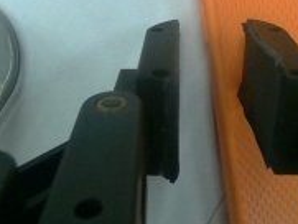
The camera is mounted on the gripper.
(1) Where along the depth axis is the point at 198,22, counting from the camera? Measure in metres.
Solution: 0.110 metres
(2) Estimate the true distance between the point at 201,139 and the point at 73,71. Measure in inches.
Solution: 1.8 inches
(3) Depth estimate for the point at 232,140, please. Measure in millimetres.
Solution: 110 millimetres
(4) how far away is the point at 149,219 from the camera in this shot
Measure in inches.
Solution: 4.6 inches
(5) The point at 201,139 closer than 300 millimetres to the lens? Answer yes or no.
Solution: Yes
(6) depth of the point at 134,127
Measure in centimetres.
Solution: 6.8 centimetres
